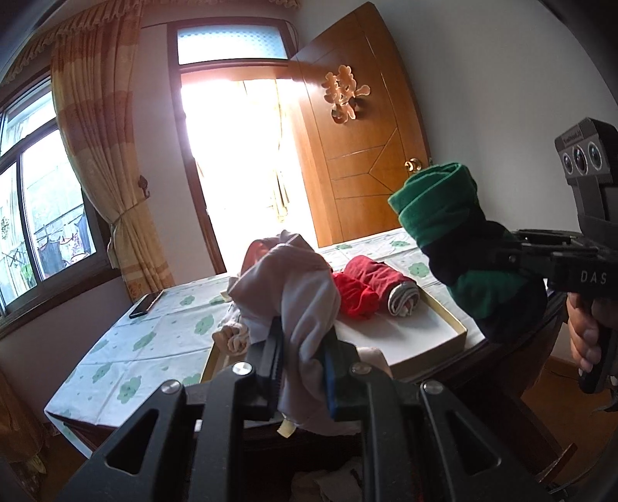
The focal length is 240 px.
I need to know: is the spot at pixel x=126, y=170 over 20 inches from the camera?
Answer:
yes
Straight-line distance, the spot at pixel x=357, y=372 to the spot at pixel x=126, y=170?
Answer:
approx. 50.3 inches
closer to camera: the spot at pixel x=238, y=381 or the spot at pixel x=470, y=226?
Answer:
the spot at pixel x=238, y=381
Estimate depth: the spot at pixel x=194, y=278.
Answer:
approx. 47.5 inches
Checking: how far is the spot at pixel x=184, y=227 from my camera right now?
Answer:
approx. 44.6 inches
